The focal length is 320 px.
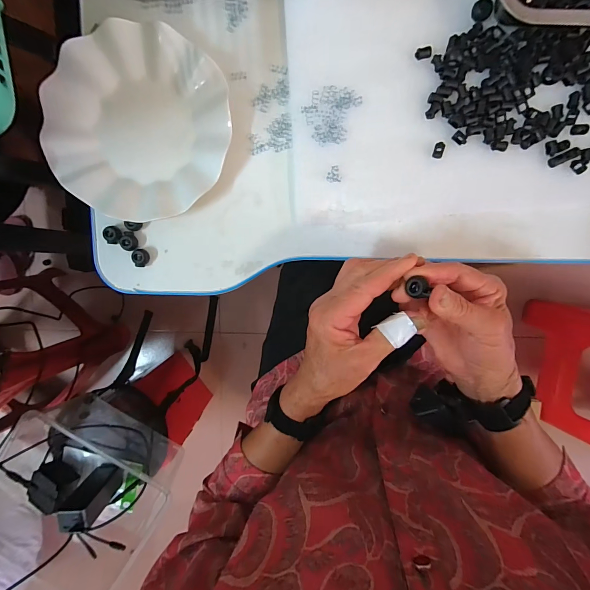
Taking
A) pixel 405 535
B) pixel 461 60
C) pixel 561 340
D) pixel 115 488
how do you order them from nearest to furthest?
1. pixel 405 535
2. pixel 461 60
3. pixel 115 488
4. pixel 561 340

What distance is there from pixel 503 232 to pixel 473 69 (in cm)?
16.5

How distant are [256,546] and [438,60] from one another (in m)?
0.457

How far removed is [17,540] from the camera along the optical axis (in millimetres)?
1004

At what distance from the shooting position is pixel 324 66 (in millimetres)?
316

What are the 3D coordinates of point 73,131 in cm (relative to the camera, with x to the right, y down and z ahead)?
(-22.8, -16.8, 32.8)

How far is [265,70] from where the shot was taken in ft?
1.079

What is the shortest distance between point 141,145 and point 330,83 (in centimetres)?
20.5

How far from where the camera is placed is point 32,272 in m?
1.023

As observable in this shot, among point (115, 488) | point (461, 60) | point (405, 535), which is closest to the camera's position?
point (405, 535)

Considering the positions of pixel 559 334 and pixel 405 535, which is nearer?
pixel 405 535

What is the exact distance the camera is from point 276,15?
0.321 meters

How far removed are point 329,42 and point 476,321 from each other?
0.297m

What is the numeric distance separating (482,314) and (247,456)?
26.5cm

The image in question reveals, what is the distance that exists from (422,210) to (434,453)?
0.246 m

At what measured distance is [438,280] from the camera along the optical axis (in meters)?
0.257

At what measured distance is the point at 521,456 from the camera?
31.0 centimetres

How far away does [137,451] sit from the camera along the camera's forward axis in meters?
0.707

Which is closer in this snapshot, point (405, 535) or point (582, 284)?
point (405, 535)

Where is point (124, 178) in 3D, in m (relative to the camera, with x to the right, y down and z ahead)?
(-0.180, -0.123, 0.336)

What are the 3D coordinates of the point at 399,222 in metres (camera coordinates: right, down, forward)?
(0.112, -0.078, 0.342)

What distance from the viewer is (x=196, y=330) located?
3.374ft

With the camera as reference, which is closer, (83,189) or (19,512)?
(83,189)
